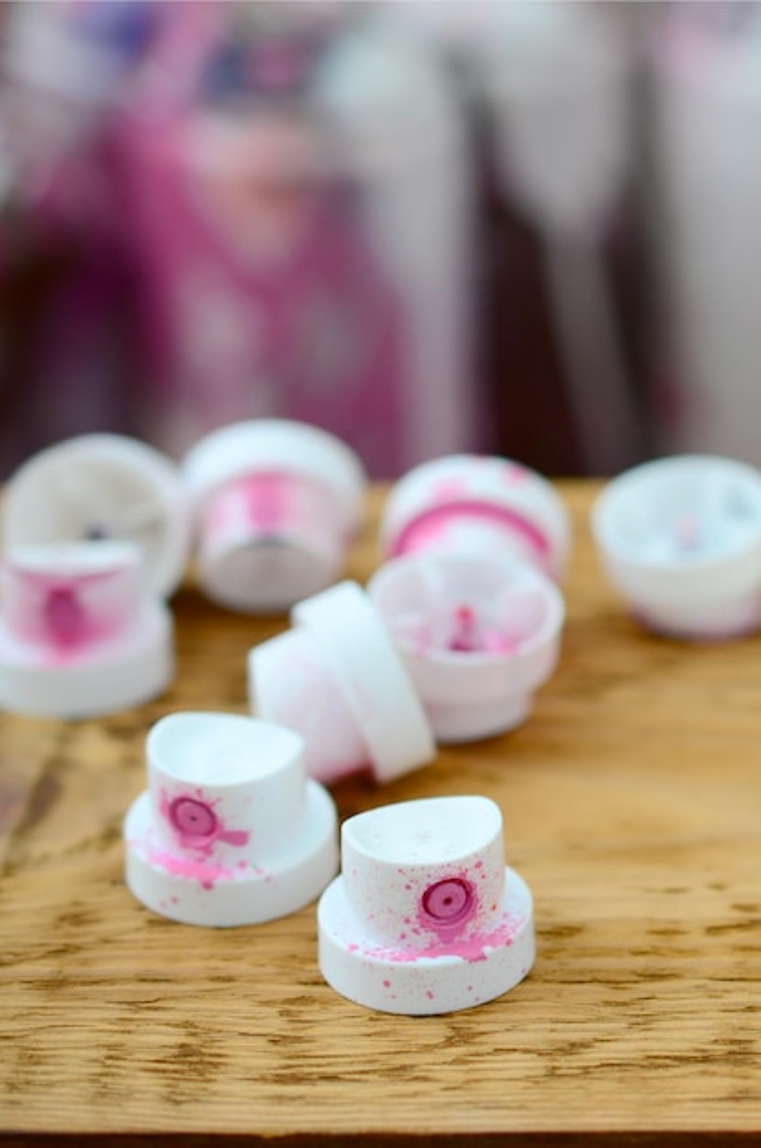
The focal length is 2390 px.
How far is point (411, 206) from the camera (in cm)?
50.4
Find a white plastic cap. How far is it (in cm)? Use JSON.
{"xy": [426, 910], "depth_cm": 24.5}
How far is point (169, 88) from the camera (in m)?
0.490
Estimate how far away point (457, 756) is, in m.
0.295
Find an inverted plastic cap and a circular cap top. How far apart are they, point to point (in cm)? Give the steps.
Inverted plastic cap: pixel (341, 688), depth ≈ 28.1 cm
Circular cap top: pixel (277, 457), depth ≈ 33.7 cm
Difference across the image ≈ 3.2 cm
Depth difference = 33.7 - 28.1 = 5.6 cm
Total distance = √(difference across the image² + depth difference²) = √(3.2² + 5.6²) = 6.4 cm
